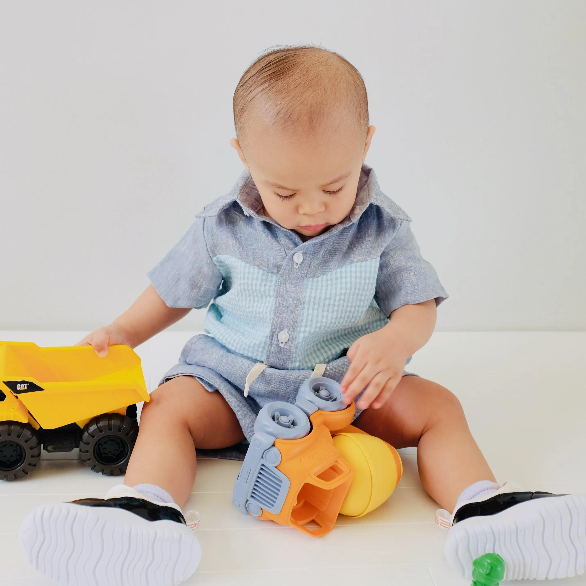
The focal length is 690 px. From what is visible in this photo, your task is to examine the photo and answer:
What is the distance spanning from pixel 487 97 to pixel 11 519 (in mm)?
1459

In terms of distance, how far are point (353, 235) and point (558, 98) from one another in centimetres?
102

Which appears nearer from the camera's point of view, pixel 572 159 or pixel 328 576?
pixel 328 576

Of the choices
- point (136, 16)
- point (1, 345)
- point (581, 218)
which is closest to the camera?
point (1, 345)

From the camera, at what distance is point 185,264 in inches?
42.9

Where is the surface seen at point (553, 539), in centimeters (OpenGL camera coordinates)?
(27, -26, -73)

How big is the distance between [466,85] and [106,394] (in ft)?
4.09

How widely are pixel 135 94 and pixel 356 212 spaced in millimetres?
848

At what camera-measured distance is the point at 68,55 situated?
1.58 metres

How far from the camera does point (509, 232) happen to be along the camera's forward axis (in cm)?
186

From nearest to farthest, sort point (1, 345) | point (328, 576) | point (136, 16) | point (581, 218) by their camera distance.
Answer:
point (328, 576)
point (1, 345)
point (136, 16)
point (581, 218)

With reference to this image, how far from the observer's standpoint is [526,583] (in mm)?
743

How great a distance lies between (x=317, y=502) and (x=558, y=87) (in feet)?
4.45

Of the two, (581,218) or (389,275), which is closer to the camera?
(389,275)

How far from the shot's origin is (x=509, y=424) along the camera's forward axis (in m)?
1.21

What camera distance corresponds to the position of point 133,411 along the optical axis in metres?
1.01

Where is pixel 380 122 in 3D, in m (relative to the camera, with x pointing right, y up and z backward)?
(0.22, 0.43, -1.74)

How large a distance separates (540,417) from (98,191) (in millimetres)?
1143

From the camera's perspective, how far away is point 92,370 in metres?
1.04

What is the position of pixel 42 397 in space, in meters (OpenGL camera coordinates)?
(-0.33, -0.14, -0.91)

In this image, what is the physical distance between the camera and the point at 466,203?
1.83 meters

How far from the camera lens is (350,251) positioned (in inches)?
41.0

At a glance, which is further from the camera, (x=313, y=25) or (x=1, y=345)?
(x=313, y=25)
